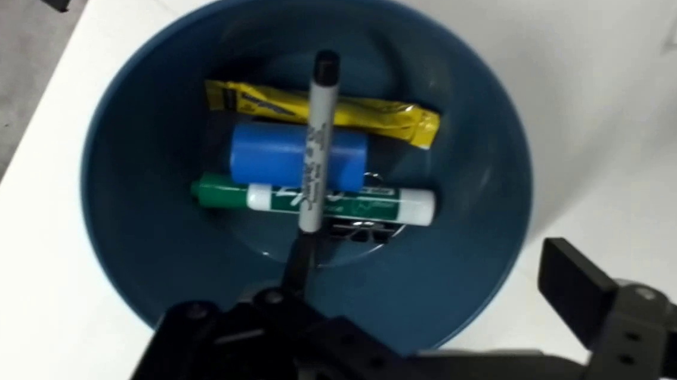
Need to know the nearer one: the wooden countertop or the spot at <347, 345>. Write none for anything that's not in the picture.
none

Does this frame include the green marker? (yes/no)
yes

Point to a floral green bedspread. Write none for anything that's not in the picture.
none

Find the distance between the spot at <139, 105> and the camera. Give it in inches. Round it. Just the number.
7

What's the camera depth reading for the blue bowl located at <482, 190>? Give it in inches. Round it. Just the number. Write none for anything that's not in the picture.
8

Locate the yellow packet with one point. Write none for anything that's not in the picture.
<374, 115>

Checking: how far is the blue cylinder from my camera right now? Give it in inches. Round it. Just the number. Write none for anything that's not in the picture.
8

